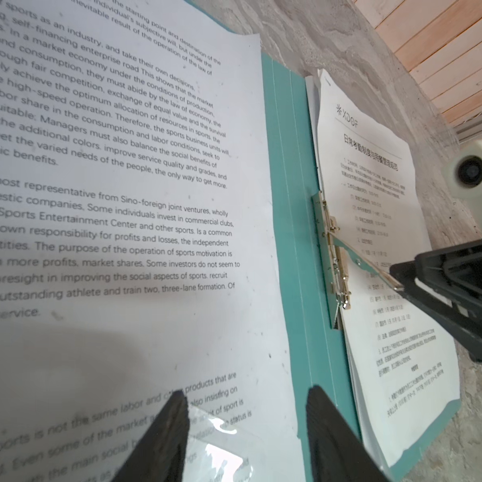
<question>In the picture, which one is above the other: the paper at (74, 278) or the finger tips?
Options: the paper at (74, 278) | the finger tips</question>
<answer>the paper at (74, 278)</answer>
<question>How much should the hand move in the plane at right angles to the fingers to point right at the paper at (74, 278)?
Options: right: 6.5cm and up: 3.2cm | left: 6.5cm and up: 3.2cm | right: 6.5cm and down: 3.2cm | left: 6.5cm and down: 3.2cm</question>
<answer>left: 6.5cm and up: 3.2cm</answer>
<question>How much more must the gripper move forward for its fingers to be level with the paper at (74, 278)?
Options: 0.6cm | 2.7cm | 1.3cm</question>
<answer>2.7cm</answer>
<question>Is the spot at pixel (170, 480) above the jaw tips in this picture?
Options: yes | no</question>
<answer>no</answer>
